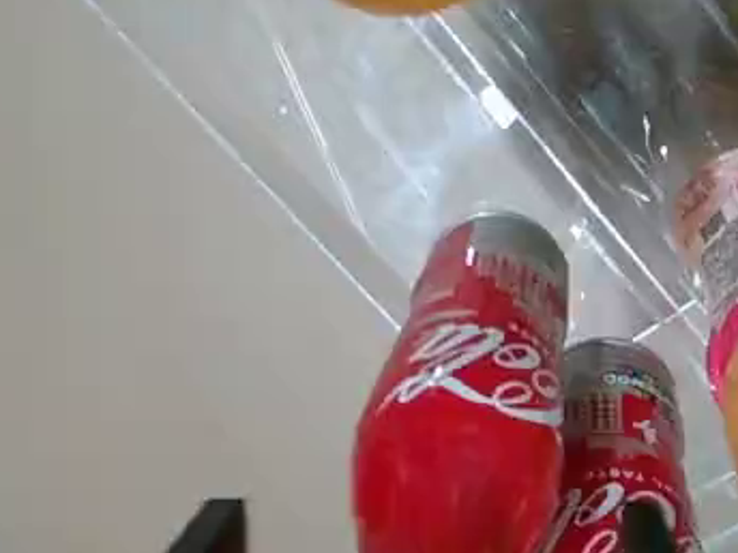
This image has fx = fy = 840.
From the camera, how far is the surface at column 524, row 393?
198 mm
Which has the larger distance to the camera, the surface at column 490, row 543 or the surface at column 26, row 170?
the surface at column 26, row 170
Say the depth of the surface at column 374, row 459.
190 mm
I'm trying to tell which is farther from the camera, the surface at column 67, row 142 or the surface at column 473, row 541.
the surface at column 67, row 142
